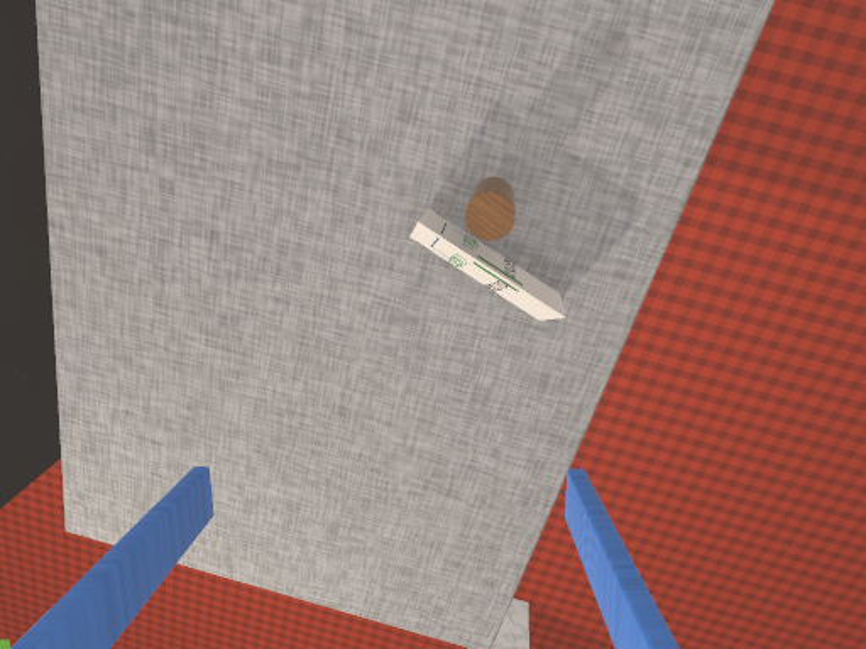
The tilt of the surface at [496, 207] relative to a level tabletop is 0 deg.
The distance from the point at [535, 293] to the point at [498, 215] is 81 millimeters.
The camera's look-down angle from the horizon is 65 deg.
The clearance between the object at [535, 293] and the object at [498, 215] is 19 millimeters.
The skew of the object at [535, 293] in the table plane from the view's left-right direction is 32 deg.
